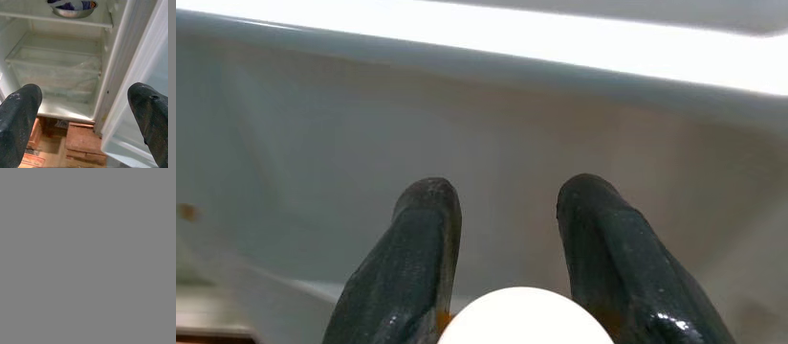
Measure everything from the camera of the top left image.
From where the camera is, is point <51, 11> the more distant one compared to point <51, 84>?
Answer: No
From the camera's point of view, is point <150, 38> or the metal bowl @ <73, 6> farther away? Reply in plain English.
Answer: Of the metal bowl @ <73, 6> and point <150, 38>, the more remote from the camera is the metal bowl @ <73, 6>.
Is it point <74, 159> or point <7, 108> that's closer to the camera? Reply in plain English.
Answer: Depth-wise, of point <74, 159> and point <7, 108>, the nearer is point <7, 108>.
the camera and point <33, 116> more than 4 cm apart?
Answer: Yes
